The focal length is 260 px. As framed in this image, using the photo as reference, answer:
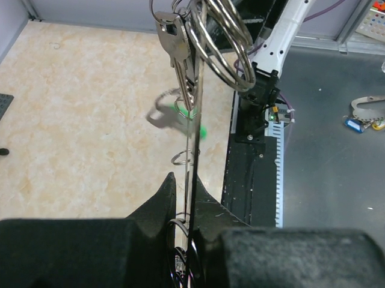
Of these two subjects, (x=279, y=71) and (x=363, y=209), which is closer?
(x=279, y=71)

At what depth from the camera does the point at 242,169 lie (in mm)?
610

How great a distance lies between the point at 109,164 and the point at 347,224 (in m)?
0.542

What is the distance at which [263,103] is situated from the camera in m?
0.561

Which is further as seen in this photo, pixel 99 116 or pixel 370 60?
pixel 370 60

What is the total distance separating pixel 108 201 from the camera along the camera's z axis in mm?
573

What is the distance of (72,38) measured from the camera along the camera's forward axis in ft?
2.646

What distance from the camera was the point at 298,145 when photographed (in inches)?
25.17

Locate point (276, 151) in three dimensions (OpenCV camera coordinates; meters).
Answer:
(0.201, 0.018, 0.629)

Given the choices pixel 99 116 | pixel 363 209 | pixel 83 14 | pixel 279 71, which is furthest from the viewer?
pixel 83 14

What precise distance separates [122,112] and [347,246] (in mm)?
682

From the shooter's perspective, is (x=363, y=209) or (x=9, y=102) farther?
(x=9, y=102)

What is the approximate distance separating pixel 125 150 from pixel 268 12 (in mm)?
487

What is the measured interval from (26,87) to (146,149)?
1.353 feet

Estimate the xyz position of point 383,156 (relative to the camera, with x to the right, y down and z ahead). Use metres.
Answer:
(0.452, 0.031, 0.627)

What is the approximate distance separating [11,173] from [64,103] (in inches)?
8.64

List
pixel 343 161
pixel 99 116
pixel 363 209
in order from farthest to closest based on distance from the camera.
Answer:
pixel 99 116 > pixel 343 161 > pixel 363 209

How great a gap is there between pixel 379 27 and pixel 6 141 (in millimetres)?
1083

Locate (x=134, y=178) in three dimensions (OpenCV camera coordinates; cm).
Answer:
(-13.6, 8.0, 60.0)

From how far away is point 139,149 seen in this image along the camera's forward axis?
0.633m

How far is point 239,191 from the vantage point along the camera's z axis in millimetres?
586

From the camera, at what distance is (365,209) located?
56.9 centimetres

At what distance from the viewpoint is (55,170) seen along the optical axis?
60.6 centimetres
